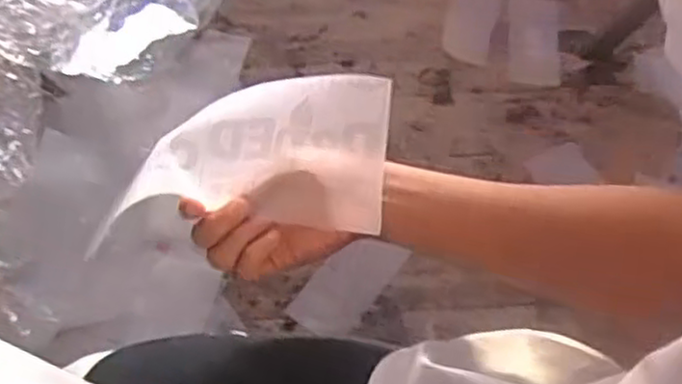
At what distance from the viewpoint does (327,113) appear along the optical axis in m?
0.522

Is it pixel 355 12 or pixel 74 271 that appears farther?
pixel 355 12

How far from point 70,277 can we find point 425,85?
76.3 cm

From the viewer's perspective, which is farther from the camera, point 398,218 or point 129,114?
point 129,114

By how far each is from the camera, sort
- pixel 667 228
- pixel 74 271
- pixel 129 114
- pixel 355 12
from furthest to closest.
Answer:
pixel 355 12 > pixel 129 114 > pixel 74 271 > pixel 667 228

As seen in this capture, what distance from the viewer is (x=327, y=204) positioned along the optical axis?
1.738 feet

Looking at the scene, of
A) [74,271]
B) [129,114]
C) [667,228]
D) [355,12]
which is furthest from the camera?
[355,12]

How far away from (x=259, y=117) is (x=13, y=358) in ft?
0.821

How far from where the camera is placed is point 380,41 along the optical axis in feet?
5.113

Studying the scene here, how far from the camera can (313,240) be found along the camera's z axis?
1.758ft

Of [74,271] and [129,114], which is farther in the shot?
[129,114]

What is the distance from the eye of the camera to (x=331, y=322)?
3.963 ft

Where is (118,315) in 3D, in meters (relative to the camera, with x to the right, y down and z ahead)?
(-0.371, 0.205, 1.214)

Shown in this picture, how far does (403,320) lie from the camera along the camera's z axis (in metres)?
1.204

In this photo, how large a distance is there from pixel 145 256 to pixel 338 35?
635 millimetres

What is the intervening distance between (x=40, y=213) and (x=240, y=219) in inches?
30.90

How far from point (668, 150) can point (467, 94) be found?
0.392 m

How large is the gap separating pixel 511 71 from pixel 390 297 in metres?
0.553

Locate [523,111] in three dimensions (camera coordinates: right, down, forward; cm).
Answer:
(35.8, -15.8, 142.9)

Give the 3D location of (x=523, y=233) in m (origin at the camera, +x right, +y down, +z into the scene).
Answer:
(0.125, 0.029, 0.501)

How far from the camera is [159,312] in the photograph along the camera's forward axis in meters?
1.245

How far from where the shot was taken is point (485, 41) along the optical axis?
151.1 centimetres

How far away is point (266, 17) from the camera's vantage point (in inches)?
60.36
